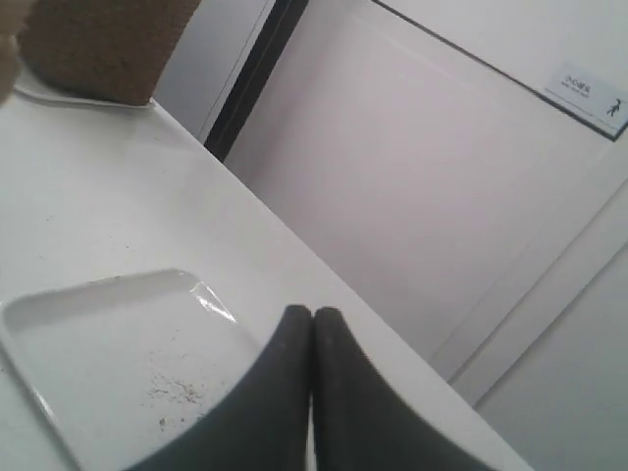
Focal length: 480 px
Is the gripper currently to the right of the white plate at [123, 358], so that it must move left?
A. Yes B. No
A. Yes
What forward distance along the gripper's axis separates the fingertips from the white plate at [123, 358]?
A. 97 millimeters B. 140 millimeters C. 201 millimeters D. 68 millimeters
C. 201 millimeters
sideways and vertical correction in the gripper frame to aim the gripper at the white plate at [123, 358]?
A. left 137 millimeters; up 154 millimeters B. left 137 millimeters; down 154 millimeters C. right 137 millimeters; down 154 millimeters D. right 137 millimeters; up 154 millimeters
B. left 137 millimeters; down 154 millimeters
